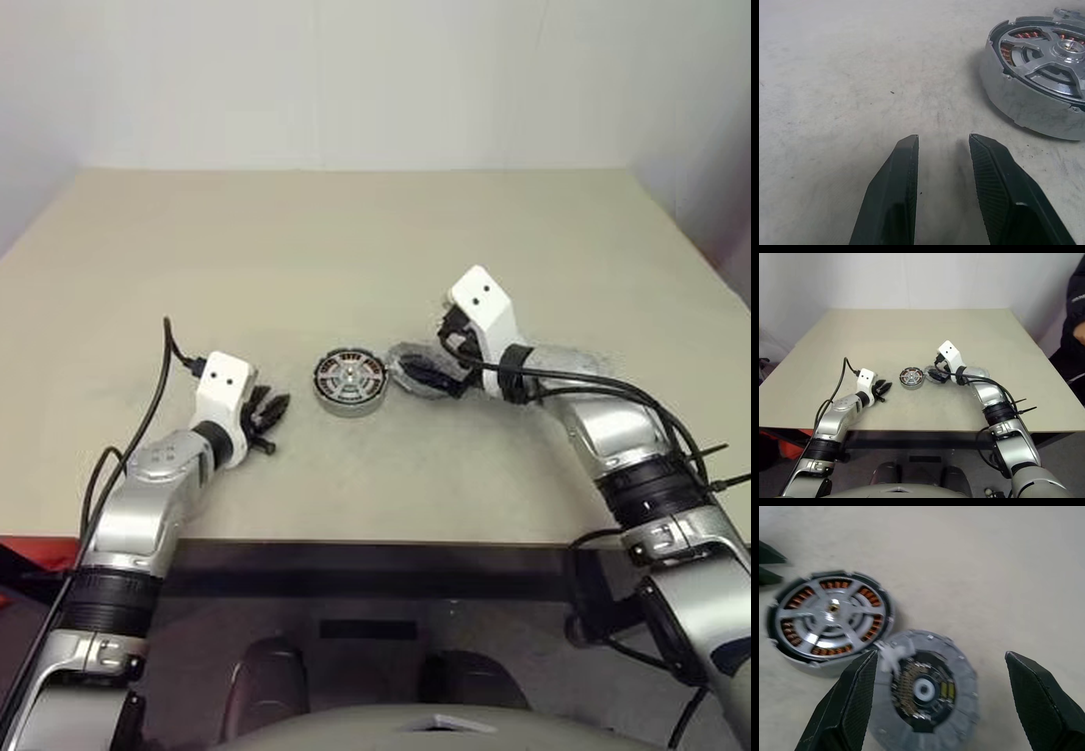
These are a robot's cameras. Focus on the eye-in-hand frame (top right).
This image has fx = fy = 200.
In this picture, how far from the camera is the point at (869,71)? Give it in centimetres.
Roughly 13 cm.
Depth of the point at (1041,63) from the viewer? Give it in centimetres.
Roughly 10 cm.
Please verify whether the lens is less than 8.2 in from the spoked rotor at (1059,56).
Yes.
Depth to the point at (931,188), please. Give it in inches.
Roughly 3 in.
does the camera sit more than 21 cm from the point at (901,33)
No.
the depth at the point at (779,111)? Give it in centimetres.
Roughly 11 cm.
